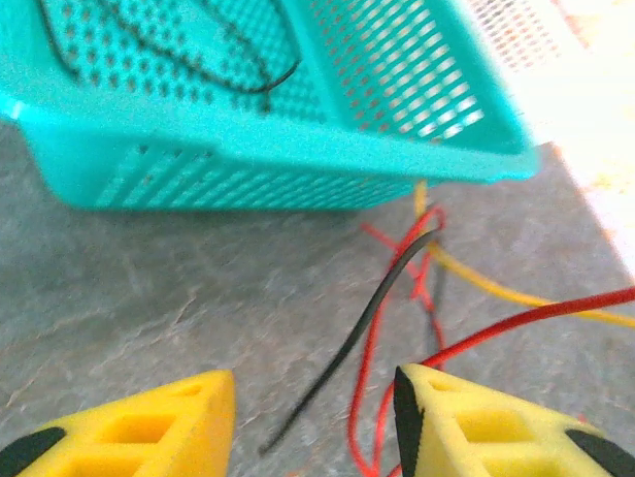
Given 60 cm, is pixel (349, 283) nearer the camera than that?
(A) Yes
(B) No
A

